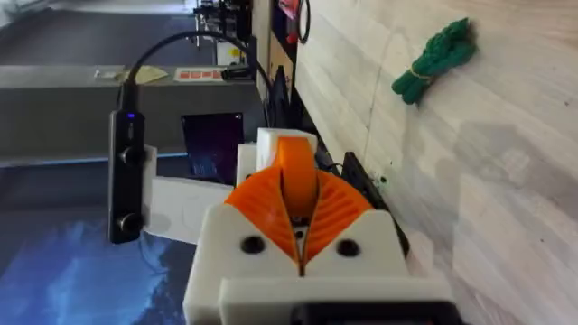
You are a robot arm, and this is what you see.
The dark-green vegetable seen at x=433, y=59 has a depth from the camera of 28 cm.
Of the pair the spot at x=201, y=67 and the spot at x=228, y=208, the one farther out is the spot at x=201, y=67.
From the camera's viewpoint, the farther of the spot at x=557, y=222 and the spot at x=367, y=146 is the spot at x=367, y=146.
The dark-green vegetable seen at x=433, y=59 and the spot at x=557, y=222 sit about 15 cm from each other.
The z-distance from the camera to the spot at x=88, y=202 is 268 cm.
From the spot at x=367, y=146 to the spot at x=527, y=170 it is 26 cm.
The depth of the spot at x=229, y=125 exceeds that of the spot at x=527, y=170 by 182 cm.
